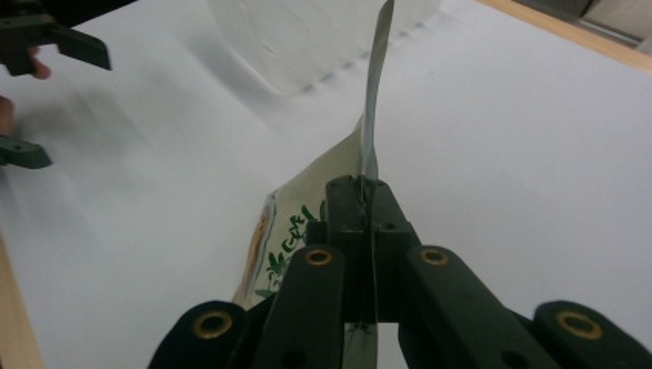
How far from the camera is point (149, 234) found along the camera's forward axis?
24.9cm

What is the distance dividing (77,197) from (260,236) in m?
0.161

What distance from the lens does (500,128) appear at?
0.279 m

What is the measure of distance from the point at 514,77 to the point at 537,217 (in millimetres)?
146

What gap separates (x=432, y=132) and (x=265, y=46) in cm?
15.6

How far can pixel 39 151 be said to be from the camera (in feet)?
0.691

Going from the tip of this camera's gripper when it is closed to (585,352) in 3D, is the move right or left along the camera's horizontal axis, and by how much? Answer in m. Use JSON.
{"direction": "right", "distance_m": 0.029}

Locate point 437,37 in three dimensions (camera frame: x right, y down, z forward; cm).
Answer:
(11.7, -15.3, 34.7)

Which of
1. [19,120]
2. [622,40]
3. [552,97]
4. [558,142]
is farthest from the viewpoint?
[622,40]

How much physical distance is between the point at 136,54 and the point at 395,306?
40.5cm

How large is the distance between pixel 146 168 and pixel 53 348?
13.9 centimetres

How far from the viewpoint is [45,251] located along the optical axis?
246mm

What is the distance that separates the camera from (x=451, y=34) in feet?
1.142

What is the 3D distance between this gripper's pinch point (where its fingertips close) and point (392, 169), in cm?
16.0

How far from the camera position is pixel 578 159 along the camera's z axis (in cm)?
25.8

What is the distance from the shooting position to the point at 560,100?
0.291 metres

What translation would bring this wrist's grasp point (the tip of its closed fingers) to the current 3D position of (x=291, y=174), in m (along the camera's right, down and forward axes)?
(-0.036, -0.014, 0.158)

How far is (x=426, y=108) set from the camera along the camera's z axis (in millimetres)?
297

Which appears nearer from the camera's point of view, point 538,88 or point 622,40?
point 538,88

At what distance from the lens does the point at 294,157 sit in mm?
278

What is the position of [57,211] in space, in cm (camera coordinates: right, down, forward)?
(-21.3, 2.2, 26.4)

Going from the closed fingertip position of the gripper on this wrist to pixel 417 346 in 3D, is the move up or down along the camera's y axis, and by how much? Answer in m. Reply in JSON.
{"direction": "down", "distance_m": 0.026}

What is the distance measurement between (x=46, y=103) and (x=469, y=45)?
0.429m

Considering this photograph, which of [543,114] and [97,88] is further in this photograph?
[97,88]

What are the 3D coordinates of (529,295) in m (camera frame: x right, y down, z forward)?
(0.127, 0.070, 0.207)

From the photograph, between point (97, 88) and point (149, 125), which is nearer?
point (149, 125)

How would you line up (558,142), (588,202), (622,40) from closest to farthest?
(588,202)
(558,142)
(622,40)
